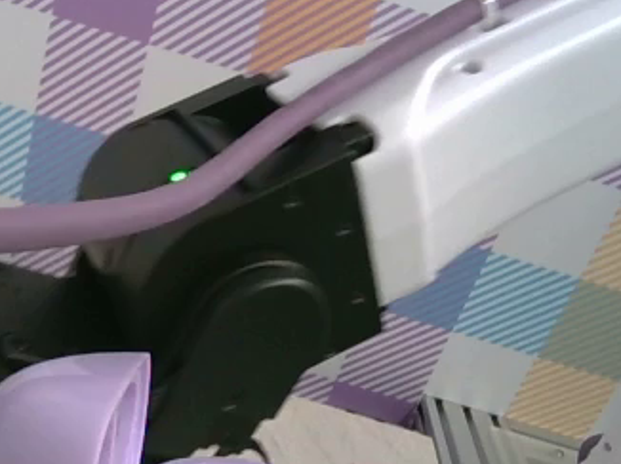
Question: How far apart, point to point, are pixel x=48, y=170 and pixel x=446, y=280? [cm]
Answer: 39.2

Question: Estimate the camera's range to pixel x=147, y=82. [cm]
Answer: 67.0

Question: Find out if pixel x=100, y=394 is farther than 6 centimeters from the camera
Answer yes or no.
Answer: yes

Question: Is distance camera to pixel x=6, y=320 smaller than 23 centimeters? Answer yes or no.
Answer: yes

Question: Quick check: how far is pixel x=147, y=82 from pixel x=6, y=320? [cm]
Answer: 52.0

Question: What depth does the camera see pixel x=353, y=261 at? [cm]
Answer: 19.0

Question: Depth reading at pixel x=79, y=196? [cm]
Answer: 21.0

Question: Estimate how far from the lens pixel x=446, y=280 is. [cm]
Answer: 73.4

